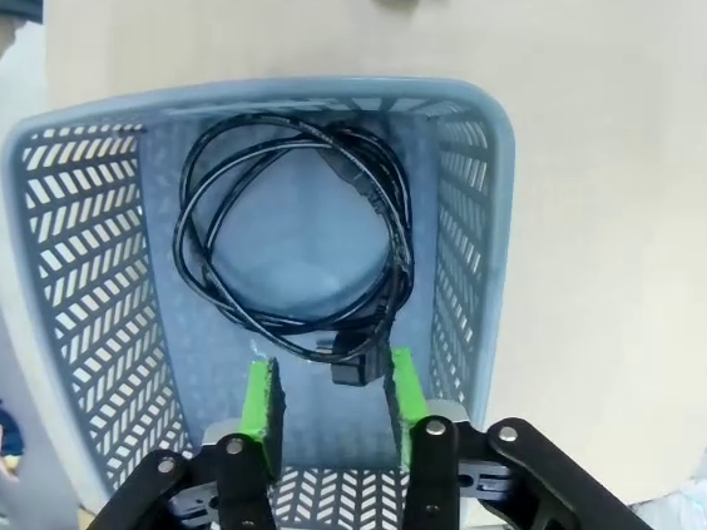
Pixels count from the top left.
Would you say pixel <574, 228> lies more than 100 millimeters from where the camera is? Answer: Yes.
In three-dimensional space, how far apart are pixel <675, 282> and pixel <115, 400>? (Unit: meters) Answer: ~0.416 meters.
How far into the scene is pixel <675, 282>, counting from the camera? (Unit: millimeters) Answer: ~295 millimeters.
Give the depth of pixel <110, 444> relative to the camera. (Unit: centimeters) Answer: ~24.9 centimeters.
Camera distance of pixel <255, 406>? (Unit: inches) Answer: ~4.8 inches.
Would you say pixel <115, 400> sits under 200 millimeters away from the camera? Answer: No.
